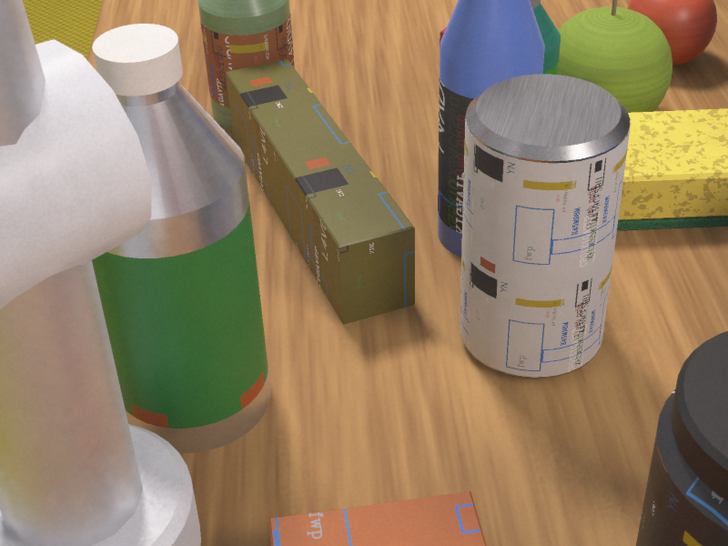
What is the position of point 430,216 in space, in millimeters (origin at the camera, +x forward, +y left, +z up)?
(615, -36, 31)

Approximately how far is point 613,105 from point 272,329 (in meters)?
0.192

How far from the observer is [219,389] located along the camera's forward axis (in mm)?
467

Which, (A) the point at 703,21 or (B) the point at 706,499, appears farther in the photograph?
(A) the point at 703,21

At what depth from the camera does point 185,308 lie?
43.6 cm

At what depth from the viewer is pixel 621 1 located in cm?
81.6

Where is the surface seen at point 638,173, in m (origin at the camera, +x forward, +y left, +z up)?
(0.581, -0.140, 0.051)

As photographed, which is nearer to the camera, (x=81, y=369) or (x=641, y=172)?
(x=81, y=369)

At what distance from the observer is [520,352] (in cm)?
49.9

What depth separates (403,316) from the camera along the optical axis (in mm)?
550

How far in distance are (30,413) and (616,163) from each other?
0.241 m

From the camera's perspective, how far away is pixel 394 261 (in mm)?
534

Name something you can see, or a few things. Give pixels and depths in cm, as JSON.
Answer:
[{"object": "bottle", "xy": [182, 260], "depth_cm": 42.3}]

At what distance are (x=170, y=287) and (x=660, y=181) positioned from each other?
0.274 metres

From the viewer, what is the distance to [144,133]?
40.5cm

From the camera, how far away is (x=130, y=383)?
466 mm

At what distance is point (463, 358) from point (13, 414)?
22.8cm
